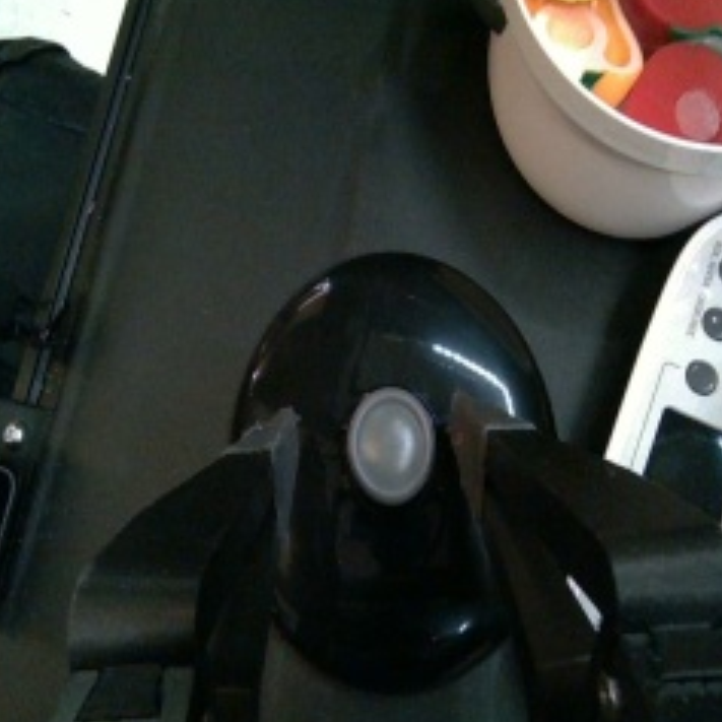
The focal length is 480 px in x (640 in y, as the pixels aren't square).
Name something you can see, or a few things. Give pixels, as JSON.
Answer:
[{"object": "pale knob", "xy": [394, 467]}]

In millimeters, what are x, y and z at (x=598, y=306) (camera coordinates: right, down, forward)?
(101, -17, 204)

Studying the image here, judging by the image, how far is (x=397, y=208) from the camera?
0.22 meters

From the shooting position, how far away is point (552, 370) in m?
0.20

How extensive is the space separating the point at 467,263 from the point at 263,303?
3.57 inches

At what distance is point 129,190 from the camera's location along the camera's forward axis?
8.90 inches

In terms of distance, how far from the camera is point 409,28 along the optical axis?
0.774 ft

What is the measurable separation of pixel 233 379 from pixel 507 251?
12.7 cm

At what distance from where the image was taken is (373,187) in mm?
220

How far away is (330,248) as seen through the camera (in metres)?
0.22

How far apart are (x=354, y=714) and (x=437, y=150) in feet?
0.59

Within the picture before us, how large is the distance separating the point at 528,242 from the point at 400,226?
0.06 m

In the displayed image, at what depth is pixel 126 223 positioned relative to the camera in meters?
0.22

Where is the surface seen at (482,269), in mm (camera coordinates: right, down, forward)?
(53, -30, 209)

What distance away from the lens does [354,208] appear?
219 millimetres
